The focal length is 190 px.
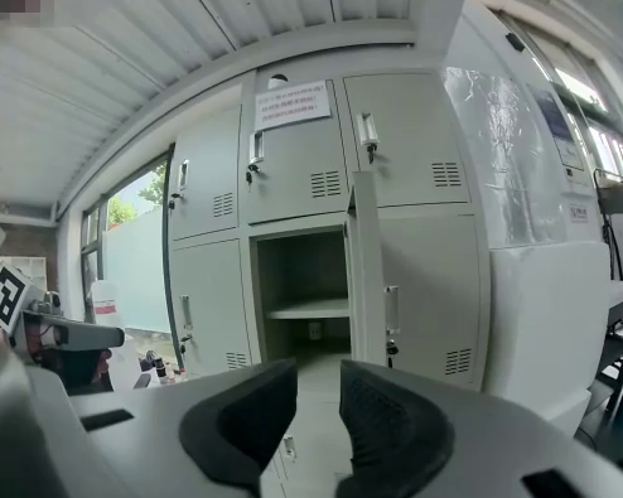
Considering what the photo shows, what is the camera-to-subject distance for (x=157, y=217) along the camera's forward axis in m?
1.617

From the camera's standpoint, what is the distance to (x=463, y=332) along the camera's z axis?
0.342 m

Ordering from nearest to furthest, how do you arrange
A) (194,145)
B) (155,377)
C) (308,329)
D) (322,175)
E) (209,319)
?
(322,175) → (209,319) → (194,145) → (308,329) → (155,377)

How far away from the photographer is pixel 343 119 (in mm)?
453

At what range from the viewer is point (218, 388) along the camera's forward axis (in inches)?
2.28

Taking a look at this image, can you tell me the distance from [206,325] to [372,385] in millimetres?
573

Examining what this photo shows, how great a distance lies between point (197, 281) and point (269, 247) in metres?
0.241

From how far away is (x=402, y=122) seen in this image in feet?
1.375

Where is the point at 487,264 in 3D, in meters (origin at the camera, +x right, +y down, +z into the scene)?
(0.407, 0.025, 0.343)

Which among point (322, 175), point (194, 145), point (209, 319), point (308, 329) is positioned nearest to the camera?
point (322, 175)

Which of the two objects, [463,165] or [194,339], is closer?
[463,165]

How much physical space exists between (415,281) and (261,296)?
0.391 meters

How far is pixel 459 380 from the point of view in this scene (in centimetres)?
32.6

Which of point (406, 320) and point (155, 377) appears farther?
point (155, 377)

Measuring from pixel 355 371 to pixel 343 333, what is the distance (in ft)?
2.518

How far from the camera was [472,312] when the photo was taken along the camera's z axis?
1.121 ft

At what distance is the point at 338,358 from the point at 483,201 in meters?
0.649

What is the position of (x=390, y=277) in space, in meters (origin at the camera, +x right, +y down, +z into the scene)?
(0.173, 0.062, 0.393)

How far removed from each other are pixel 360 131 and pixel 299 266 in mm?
555

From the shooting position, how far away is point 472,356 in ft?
1.076

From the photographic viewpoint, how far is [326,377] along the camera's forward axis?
47.9cm

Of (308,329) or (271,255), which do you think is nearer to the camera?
(271,255)

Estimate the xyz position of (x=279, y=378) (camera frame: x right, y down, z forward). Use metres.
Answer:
(-0.016, 0.062, 0.079)
